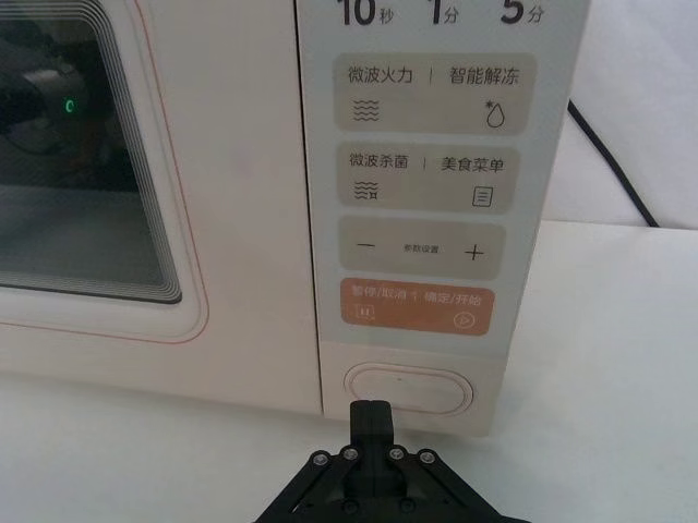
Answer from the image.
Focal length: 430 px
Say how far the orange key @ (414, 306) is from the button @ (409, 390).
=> around 1.9 in
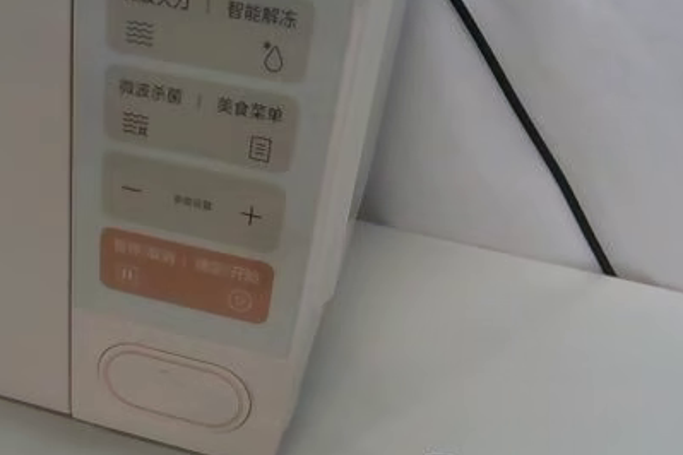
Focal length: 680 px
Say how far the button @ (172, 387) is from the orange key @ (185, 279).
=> around 1.8 in
